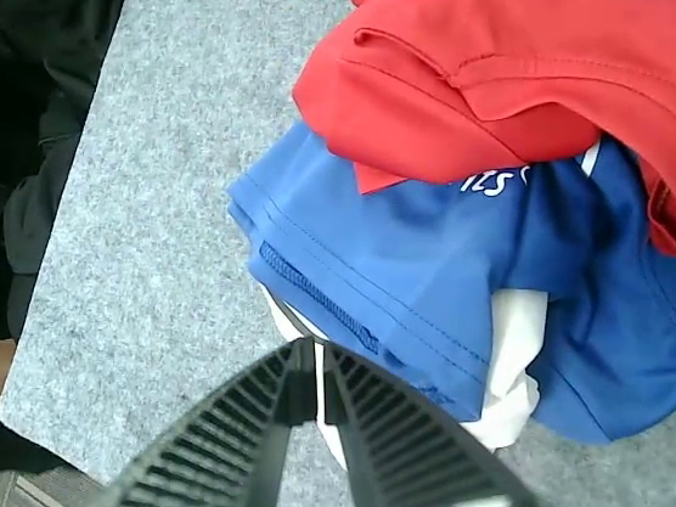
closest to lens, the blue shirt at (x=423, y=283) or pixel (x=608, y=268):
the blue shirt at (x=423, y=283)
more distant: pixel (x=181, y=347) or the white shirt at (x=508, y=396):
pixel (x=181, y=347)
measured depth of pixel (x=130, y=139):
15.7 inches
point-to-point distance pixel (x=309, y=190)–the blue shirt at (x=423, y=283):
3.7 inches
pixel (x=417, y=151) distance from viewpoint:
8.7 inches
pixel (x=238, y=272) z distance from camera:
13.6 inches
